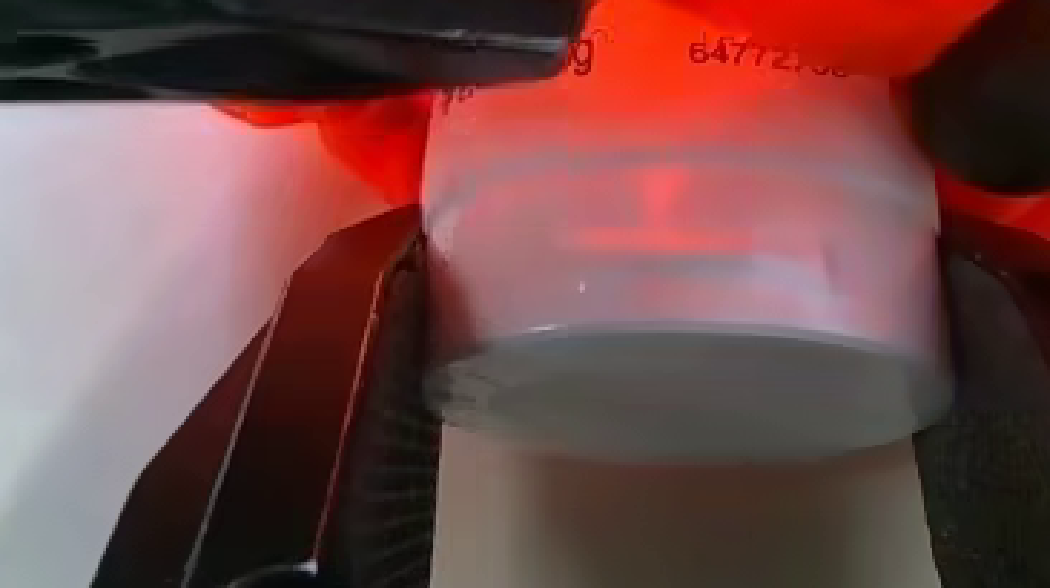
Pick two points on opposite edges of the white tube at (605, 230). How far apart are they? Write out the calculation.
Physical span ≈ 3.7 cm
Opposite edges: (426, 230), (939, 230)
Apparent span = 939 − 426 = 513 px
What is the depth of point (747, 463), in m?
0.093
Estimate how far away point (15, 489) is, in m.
0.108
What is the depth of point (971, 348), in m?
0.078
